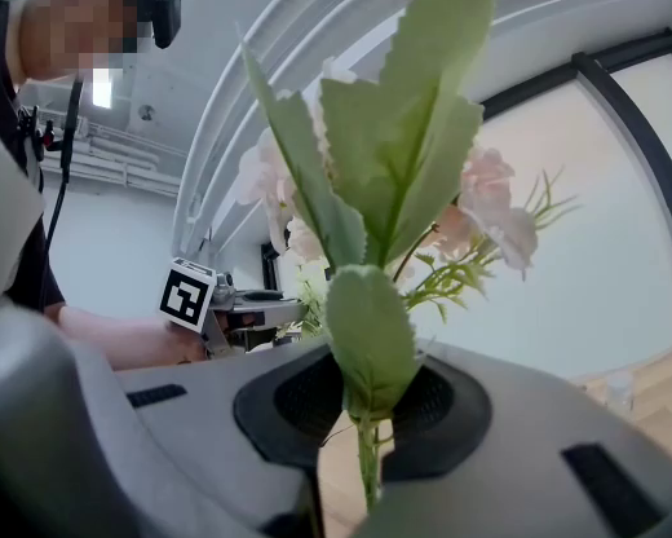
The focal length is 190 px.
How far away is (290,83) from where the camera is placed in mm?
617

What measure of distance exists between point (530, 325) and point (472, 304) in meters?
0.253

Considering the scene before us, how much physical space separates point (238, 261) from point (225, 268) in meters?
0.401

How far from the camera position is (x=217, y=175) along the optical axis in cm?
111.3

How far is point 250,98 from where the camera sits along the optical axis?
0.712m

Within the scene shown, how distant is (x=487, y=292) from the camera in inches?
26.03

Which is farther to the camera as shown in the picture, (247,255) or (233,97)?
(247,255)

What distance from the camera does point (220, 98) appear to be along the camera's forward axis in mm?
627

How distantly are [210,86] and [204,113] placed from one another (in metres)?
1.316

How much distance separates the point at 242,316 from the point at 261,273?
1.719 m

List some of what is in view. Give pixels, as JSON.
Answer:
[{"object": "green leaf", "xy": [366, 339]}]

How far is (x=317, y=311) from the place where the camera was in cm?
29.1

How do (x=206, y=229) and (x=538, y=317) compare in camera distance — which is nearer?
(x=538, y=317)

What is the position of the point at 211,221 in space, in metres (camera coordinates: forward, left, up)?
(1.616, 1.140, 0.393)

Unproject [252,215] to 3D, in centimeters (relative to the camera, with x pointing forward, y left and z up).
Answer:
(145.0, 65.8, 40.2)

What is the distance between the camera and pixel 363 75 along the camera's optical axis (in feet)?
2.026

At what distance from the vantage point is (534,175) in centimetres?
47.9

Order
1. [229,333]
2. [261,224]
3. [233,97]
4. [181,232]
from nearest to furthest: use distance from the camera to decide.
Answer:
[229,333] < [233,97] < [261,224] < [181,232]
